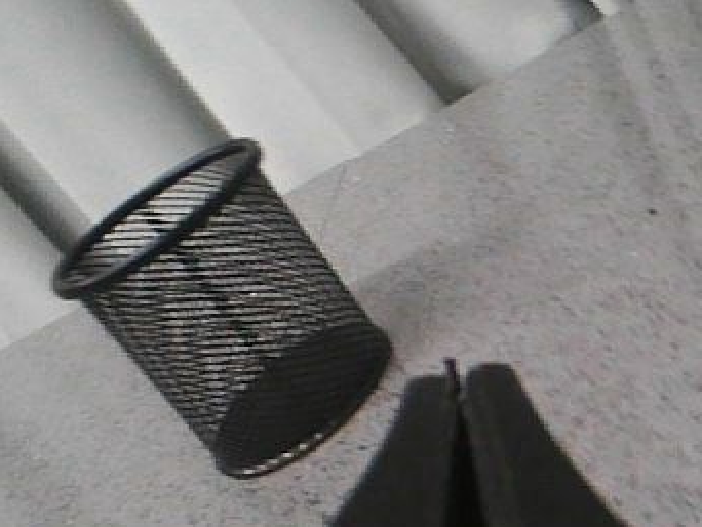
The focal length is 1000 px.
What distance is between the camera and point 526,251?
0.395 meters

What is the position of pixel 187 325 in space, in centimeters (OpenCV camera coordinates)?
(-5.5, 2.0, 35.3)

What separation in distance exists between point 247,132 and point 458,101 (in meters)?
0.147

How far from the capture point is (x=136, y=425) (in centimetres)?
49.1

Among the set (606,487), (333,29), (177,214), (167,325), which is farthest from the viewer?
(333,29)

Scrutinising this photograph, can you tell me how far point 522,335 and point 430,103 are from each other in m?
0.325

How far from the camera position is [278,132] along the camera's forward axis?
2.159 feet

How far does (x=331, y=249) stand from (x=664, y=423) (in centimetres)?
28.0

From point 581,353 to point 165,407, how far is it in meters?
0.237

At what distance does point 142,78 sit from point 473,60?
217mm

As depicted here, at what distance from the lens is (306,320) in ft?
1.214

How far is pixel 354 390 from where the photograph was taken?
14.81 inches

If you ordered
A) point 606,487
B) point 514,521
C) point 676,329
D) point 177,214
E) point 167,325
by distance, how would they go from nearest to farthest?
point 514,521 < point 606,487 < point 676,329 < point 167,325 < point 177,214

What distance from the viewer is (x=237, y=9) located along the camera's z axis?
0.611 metres

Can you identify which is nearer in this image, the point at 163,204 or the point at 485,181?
the point at 163,204

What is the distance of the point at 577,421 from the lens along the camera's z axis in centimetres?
29.0

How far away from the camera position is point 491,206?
1.491 ft

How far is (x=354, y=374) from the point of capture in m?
0.378

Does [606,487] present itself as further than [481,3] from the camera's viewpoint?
No

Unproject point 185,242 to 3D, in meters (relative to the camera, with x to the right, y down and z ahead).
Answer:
(-0.054, -0.007, 0.339)

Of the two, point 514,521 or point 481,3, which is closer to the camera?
point 514,521

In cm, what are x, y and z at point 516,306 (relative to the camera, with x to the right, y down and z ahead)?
(6.0, 1.6, 36.5)

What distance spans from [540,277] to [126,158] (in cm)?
38.9
